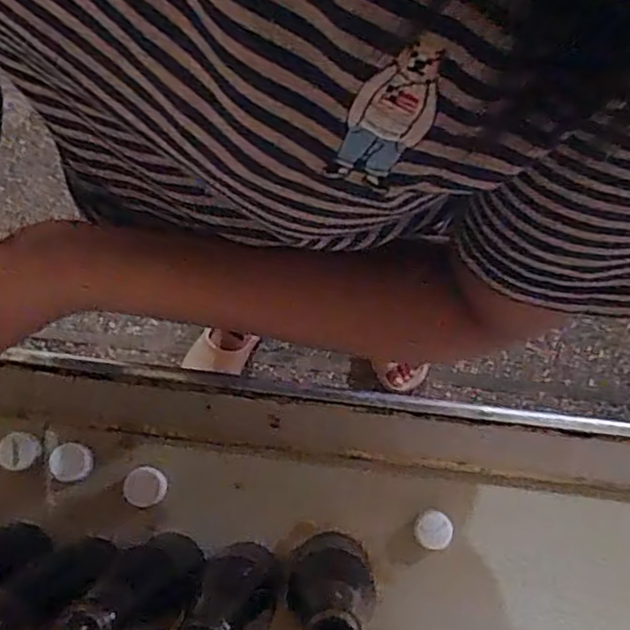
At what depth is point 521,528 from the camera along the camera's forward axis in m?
0.548

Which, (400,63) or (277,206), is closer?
(400,63)

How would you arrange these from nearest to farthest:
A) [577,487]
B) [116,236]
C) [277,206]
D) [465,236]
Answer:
[277,206] → [465,236] → [116,236] → [577,487]

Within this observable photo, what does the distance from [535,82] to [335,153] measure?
0.232 ft

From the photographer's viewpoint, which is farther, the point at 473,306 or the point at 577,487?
the point at 577,487

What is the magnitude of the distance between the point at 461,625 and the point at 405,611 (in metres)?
0.044

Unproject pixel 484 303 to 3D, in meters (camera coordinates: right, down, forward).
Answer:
(0.096, -0.006, 0.370)

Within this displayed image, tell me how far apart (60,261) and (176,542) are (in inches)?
10.32

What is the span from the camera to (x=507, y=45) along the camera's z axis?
19.0cm

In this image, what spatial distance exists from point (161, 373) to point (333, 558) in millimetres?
211

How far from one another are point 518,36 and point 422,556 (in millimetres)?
446

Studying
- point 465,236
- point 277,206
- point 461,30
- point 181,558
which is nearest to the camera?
point 461,30

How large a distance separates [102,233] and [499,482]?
37.4 centimetres

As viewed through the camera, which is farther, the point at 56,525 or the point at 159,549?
the point at 56,525

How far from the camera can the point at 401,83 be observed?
21.0cm

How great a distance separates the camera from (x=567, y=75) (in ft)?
0.616

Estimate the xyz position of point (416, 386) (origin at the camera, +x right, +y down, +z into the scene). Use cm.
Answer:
(21.2, 14.8, 136.8)

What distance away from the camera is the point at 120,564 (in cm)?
46.3

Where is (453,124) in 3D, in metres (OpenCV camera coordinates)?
(0.046, -0.063, 0.217)

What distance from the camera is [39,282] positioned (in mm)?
346

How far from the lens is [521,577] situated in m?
0.529

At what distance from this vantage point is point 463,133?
0.218 meters

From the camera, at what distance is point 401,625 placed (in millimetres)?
517
